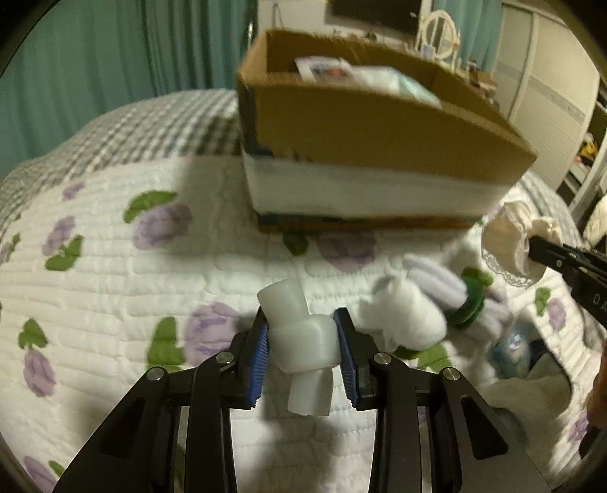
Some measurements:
Pixel x=246, y=407 and the cardboard box at x=379, y=129: which one is nearer to the camera?
Answer:
pixel x=246, y=407
camera to the green collar at x=470, y=306 distance pls
(Unit: m)
Answer:
approx. 0.117 m
Estimate how far from the lens the flowered quilt at x=114, y=296 is. (Unit: m)
Answer:
approx. 0.122 m
How much farther into the scene does pixel x=161, y=206 lie than pixel x=486, y=311 in m?
Answer:
approx. 0.044 m
What distance is there between the cardboard box at x=379, y=129 and the green collar at x=470, y=306 in m?
Answer:
approx. 0.117 m
